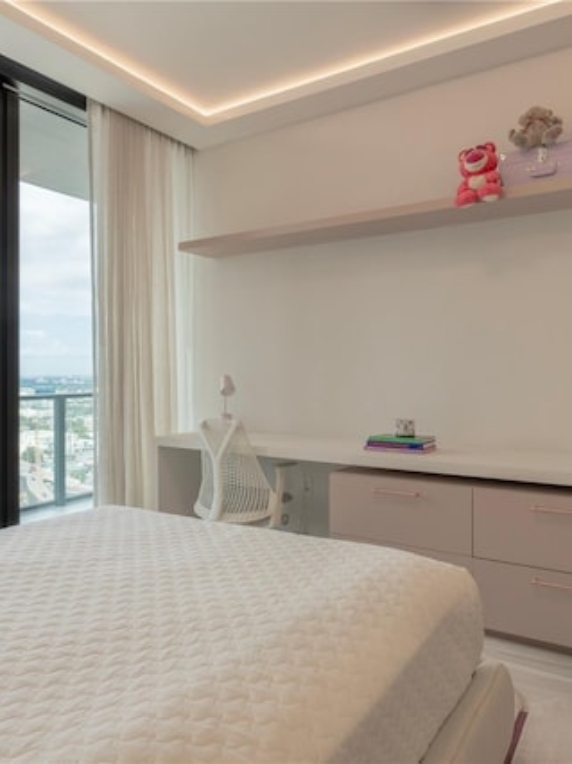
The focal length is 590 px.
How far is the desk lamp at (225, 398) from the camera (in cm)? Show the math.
Endpoints: (229, 375), (224, 418)
Real size ≈ 26.4 cm
Size in pixels = √((229 − 224)² + (418 − 375)²) = 43 px
Depth = focal length × real size ÷ size in pixels = 590 × 26.4 ÷ 43 = 362.2 cm
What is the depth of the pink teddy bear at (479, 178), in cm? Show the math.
Endpoints: (479, 144), (479, 203)
Real size ≈ 26.5 cm
Size in pixels = 203 − 144 = 59 px
Depth = focal length × real size ÷ size in pixels = 590 × 26.5 ÷ 59 = 265.0 cm
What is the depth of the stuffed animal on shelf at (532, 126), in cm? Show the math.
Endpoints: (509, 130), (563, 130)
Real size ≈ 23.4 cm
Size in pixels = 563 − 509 = 54 px
Depth = focal length × real size ÷ size in pixels = 590 × 23.4 ÷ 54 = 255.7 cm
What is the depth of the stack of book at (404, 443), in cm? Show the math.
Endpoints: (365, 441), (436, 444)
Real size ≈ 33.2 cm
Size in pixels = √((436 − 365)² + (444 − 441)²) = 71 px
Depth = focal length × real size ÷ size in pixels = 590 × 33.2 ÷ 71 = 275.9 cm
